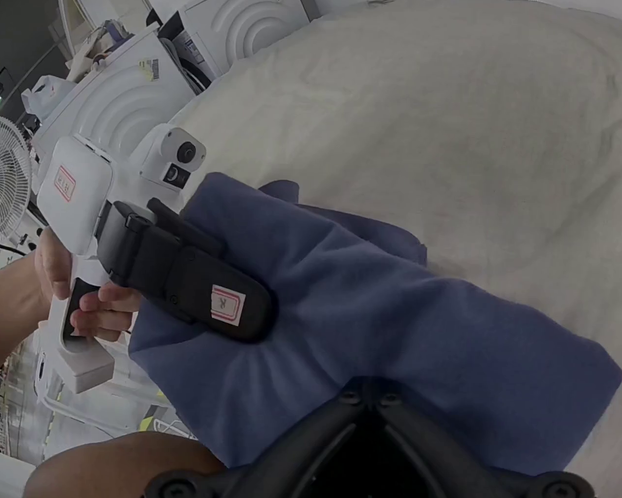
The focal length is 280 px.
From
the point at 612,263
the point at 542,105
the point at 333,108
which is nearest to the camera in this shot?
the point at 612,263

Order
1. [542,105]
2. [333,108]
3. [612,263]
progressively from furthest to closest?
1. [333,108]
2. [542,105]
3. [612,263]

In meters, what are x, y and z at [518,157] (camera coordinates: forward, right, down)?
(0.149, 0.141, -0.067)

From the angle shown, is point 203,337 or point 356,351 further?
point 203,337

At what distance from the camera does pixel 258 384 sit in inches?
5.50

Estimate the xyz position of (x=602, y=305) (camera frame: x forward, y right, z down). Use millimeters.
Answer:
(81, 141, 28)

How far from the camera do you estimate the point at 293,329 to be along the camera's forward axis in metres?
0.15

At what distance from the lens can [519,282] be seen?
112mm

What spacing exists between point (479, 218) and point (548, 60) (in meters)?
0.28

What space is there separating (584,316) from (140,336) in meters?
0.26

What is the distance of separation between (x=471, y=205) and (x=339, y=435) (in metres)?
0.15

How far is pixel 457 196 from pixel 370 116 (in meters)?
0.14

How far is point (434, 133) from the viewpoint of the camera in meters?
0.20

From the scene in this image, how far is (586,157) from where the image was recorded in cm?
12.1

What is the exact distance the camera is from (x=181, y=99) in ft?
2.82

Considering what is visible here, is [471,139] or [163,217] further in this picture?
[471,139]

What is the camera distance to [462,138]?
0.599 ft

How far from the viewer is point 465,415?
0.289 ft

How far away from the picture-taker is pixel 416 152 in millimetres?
196

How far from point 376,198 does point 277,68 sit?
19.68 inches

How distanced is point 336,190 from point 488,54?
0.28 metres

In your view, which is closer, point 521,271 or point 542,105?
point 521,271

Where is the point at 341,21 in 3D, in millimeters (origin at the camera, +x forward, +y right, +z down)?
(658, 48, -685)
